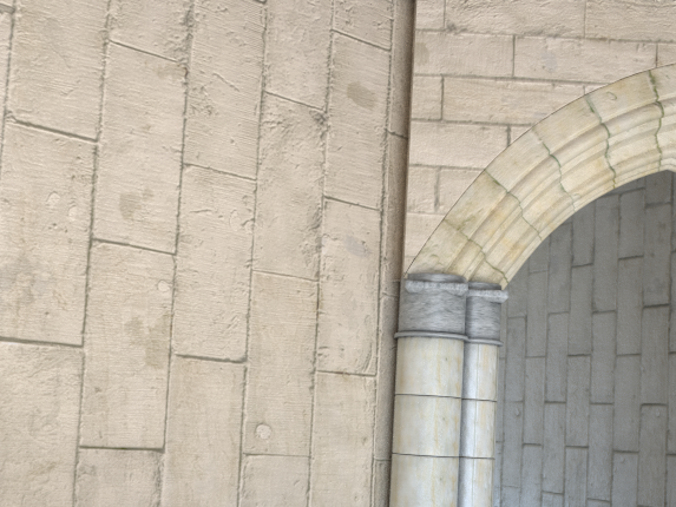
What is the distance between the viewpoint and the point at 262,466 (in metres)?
3.78

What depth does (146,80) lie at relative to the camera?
3.60 m

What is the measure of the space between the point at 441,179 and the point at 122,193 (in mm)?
1353

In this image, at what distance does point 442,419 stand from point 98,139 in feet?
5.47

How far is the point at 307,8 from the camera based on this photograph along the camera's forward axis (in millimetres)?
4122

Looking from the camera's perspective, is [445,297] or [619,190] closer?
[445,297]

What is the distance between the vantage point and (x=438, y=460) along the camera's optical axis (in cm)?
399

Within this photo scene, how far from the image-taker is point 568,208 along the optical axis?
173 inches

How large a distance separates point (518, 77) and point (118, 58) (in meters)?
1.65

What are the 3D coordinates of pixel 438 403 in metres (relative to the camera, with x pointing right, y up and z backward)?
(0.39, -0.58, -4.02)

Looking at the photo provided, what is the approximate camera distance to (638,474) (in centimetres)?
704

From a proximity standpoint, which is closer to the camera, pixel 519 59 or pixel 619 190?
pixel 519 59

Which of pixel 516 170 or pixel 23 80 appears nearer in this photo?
pixel 23 80

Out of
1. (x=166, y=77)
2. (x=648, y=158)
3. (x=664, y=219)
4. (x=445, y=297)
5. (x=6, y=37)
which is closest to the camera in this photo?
(x=6, y=37)

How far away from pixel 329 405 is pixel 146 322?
0.88 metres

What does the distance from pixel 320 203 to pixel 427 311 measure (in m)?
0.59

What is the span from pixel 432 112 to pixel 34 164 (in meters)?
1.68

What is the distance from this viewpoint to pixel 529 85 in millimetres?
4287

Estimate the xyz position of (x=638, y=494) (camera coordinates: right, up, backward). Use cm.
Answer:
(203, -163, -701)

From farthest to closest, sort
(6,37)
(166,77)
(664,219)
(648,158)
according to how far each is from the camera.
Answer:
(664,219) → (648,158) → (166,77) → (6,37)

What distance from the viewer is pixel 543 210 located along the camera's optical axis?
14.3 ft

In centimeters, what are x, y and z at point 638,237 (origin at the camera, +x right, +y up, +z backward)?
(209, 11, -736)

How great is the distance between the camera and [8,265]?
10.5 feet
